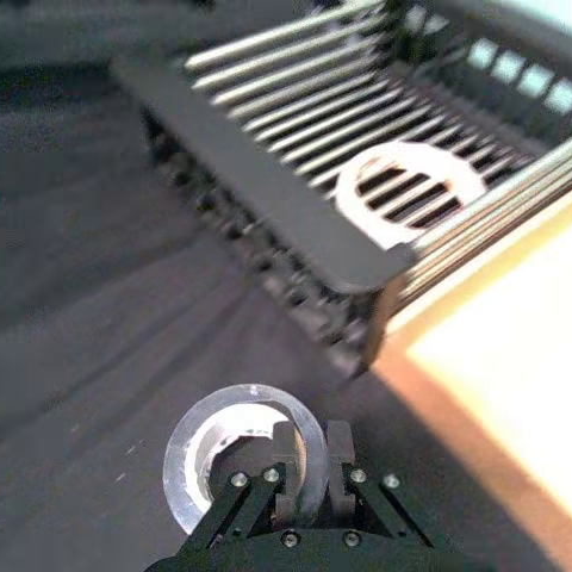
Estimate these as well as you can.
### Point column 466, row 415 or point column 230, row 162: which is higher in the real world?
Point column 230, row 162

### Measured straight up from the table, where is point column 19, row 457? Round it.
Approximately 0 cm

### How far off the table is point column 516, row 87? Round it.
Approximately 5 cm

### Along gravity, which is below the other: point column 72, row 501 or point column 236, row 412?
Point column 72, row 501

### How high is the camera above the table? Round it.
Approximately 22 cm

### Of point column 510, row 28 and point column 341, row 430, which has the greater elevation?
Point column 510, row 28

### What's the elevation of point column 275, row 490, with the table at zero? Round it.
Approximately 8 cm

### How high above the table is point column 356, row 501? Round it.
Approximately 8 cm

